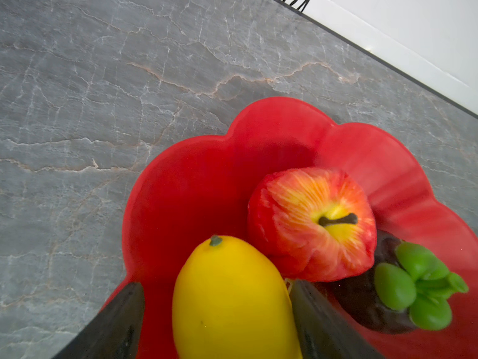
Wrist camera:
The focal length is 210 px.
Treating the image as a 2D array with row 0 at the bottom, is the smooth lemon located at (232, 314) in a lower-numbered row than the apple located at (310, 214)?
(A) no
(B) yes
B
From the camera's viewpoint, on which side of the apple located at (310, 214) is the smooth lemon located at (232, 314) not located: right or left?
(A) right
(B) left
A
If the next step is grabbing the apple located at (310, 214), which way, right or left in the camera image, should the gripper head?
(A) right
(B) left
A
